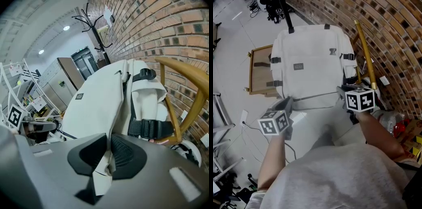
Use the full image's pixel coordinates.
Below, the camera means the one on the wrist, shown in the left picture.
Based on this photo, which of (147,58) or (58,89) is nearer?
(147,58)

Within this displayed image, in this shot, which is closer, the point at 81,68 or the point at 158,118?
the point at 158,118

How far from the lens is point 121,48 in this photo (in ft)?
2.488

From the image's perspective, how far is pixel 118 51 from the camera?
3.006 feet

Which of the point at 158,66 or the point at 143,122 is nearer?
the point at 143,122

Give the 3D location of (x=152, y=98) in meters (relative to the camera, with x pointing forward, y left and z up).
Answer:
(0.106, -0.099, 0.013)

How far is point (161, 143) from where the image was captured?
0.251 ft

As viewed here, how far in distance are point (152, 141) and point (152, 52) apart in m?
0.618

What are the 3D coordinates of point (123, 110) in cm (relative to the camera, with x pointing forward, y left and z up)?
(12.1, -3.8, -1.3)

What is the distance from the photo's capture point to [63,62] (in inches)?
66.59

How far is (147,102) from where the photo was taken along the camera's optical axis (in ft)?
0.359

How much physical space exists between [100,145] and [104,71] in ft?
0.806

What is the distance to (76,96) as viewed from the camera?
0.253 metres

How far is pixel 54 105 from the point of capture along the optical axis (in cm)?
123.7

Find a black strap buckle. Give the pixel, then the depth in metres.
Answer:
[149, 127], 0.077 metres

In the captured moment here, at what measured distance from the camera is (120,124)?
0.398 ft

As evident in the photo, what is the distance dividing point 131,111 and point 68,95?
2536 mm

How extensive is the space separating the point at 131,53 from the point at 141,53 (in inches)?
8.10
